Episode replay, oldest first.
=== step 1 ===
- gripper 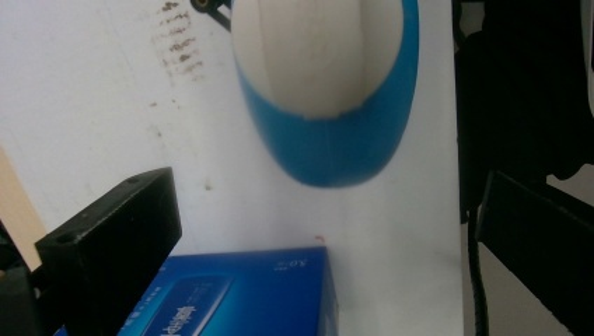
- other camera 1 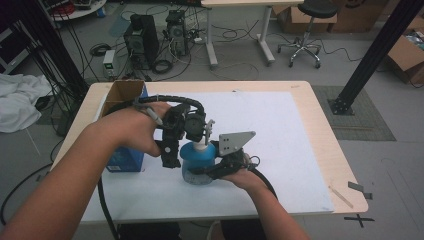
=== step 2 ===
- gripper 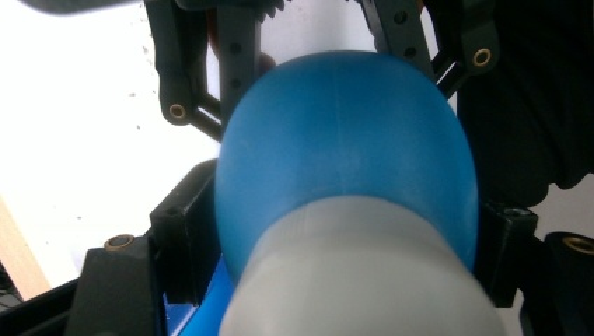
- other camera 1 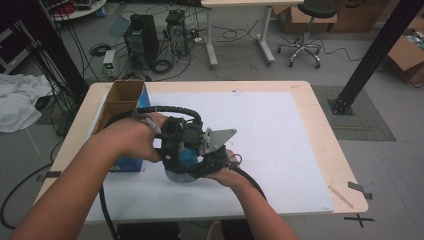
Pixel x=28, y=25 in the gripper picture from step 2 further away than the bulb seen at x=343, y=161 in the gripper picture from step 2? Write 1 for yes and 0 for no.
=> 1
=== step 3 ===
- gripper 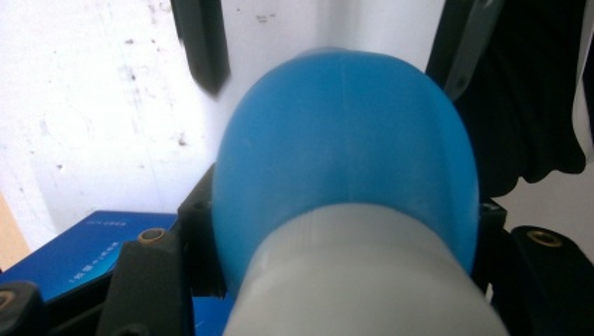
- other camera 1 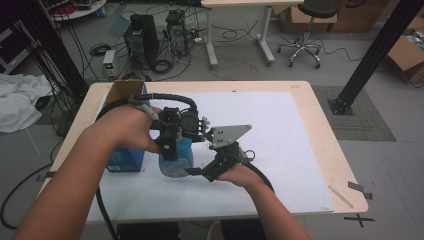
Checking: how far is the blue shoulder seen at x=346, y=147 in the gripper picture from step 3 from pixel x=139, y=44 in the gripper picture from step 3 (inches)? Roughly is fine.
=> 11
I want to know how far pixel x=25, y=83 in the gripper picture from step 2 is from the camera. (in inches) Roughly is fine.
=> 12
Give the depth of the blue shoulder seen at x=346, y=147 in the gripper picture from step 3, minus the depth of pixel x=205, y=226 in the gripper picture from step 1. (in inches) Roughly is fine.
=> -11
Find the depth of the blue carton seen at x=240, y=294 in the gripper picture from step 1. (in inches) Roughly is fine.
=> 11
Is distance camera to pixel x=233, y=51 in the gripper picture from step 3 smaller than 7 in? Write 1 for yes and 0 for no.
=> 0
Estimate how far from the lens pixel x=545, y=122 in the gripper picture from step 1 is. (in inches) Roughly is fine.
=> 14
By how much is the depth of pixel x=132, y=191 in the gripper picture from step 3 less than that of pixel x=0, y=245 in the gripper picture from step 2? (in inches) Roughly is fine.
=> 2
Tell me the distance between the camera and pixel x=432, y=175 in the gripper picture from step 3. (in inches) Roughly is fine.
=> 3
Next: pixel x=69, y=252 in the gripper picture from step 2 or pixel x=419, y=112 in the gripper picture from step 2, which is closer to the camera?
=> pixel x=419, y=112 in the gripper picture from step 2
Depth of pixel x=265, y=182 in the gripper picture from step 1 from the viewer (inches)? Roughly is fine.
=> 13
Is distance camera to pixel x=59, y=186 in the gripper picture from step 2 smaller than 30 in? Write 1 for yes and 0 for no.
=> 1
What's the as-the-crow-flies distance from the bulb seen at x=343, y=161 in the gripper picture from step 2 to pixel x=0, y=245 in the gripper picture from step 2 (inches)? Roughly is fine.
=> 21
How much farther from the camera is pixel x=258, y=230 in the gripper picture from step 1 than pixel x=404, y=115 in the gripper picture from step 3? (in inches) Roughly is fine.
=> 11
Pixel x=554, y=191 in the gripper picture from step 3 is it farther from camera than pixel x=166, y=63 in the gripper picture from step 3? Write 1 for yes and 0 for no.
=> 1
